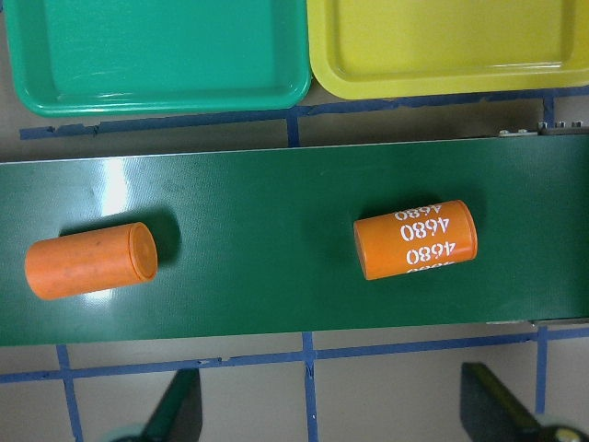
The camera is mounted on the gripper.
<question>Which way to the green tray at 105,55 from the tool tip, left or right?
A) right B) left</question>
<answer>B)</answer>
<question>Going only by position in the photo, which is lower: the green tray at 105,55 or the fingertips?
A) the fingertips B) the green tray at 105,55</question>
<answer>A)</answer>
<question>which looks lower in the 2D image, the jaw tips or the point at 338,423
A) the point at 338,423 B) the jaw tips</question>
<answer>A)</answer>
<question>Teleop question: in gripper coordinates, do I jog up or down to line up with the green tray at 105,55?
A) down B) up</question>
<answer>B)</answer>
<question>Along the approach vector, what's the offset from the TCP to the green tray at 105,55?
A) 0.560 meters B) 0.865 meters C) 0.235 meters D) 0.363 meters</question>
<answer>C)</answer>
